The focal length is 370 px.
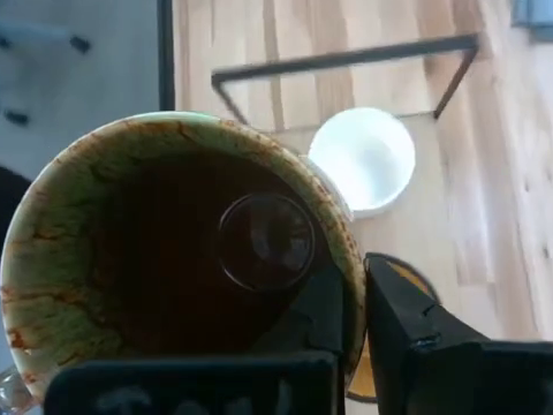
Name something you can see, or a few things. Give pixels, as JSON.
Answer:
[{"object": "glass mug", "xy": [174, 259]}]

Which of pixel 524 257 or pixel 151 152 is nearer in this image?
pixel 151 152

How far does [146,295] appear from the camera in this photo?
5.58 inches

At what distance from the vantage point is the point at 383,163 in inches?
12.92

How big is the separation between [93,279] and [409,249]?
1.200ft

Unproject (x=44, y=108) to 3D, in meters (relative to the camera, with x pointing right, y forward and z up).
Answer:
(-0.987, 1.676, 0.421)

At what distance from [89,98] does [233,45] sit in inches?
53.27

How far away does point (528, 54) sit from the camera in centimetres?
42.6

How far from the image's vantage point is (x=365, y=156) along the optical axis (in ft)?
1.074

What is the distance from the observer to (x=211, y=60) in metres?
0.520

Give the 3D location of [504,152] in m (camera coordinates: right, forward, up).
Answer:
(0.267, 0.415, 0.064)

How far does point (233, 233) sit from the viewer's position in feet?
0.580

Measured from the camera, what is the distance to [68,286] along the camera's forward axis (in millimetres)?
114

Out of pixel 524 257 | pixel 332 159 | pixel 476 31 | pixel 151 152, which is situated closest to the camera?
pixel 151 152

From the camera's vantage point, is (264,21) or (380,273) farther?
(264,21)

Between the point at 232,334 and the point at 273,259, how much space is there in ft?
0.136

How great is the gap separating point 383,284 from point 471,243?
37.8 cm

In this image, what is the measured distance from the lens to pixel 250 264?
177mm
